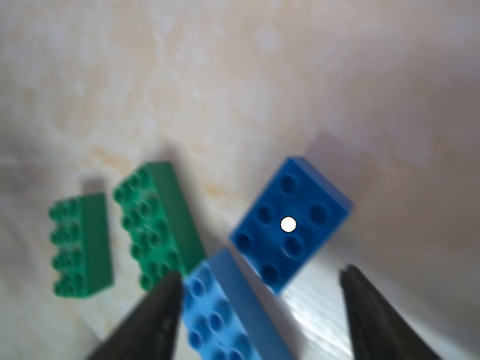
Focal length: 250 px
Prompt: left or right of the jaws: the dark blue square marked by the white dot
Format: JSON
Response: {"result": "right"}

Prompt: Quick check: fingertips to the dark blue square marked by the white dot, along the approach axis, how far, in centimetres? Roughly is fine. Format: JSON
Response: {"result_cm": 2}

